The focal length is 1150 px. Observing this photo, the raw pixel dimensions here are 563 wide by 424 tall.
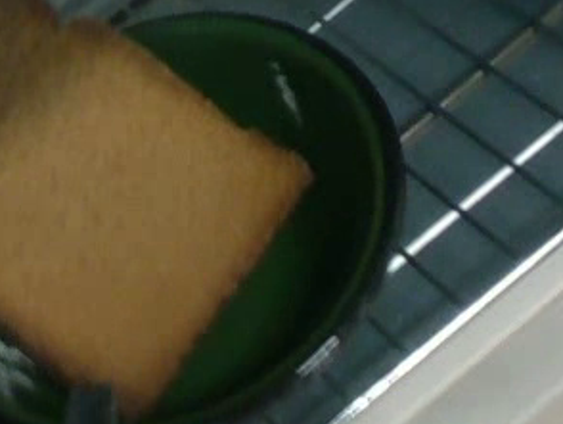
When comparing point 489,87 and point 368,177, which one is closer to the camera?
point 368,177

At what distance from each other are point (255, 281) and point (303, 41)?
0.08 m

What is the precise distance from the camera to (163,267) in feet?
1.21

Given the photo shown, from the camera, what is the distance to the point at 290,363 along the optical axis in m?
0.33

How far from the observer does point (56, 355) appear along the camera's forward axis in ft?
1.15

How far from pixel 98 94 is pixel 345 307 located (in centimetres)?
11.3

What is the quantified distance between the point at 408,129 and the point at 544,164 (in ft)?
0.18

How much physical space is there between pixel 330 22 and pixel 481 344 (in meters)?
0.17

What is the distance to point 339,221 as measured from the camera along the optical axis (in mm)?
375

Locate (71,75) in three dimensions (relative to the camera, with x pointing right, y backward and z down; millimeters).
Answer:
(-70, -381, -45)

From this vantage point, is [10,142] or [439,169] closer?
[10,142]

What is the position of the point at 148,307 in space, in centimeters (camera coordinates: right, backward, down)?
(-4.2, -36.1, 3.0)

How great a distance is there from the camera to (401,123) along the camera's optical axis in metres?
0.46

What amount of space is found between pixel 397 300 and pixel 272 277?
4.6cm

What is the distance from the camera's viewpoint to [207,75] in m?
0.40

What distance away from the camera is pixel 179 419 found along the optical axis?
13.03 inches

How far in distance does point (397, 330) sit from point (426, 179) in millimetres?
69

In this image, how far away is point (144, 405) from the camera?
13.69 inches

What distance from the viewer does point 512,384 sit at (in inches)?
15.14

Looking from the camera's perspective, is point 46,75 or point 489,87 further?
point 489,87

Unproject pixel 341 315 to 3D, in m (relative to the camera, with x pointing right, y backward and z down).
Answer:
(0.017, -0.335, 0.030)
